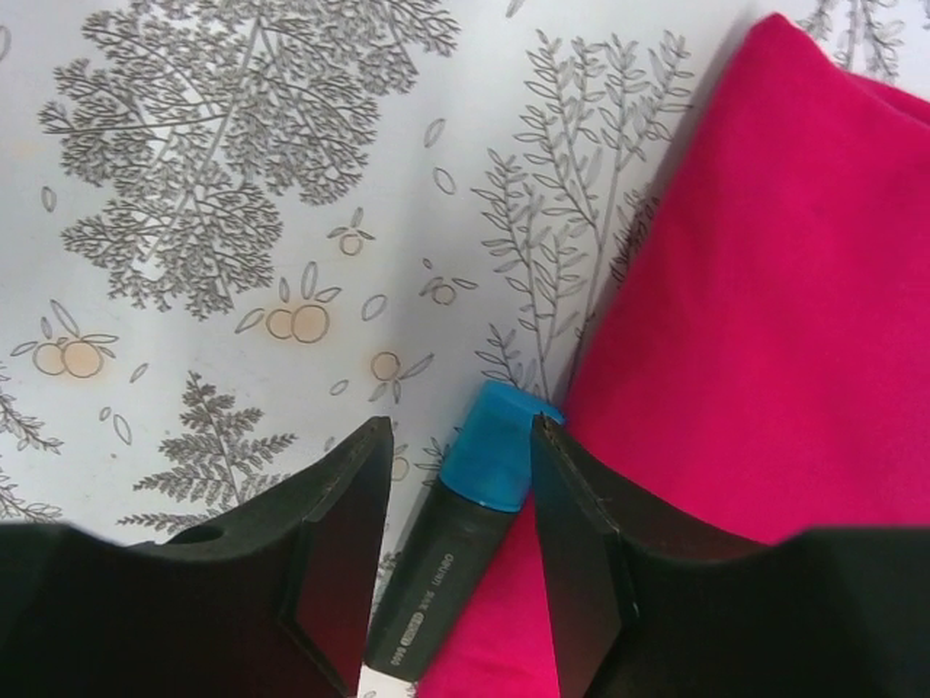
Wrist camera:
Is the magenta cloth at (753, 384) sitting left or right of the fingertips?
That's right.

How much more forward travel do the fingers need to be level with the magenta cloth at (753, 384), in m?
The magenta cloth at (753, 384): 0.015 m.

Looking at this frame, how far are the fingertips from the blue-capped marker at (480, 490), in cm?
approx 2.3 cm

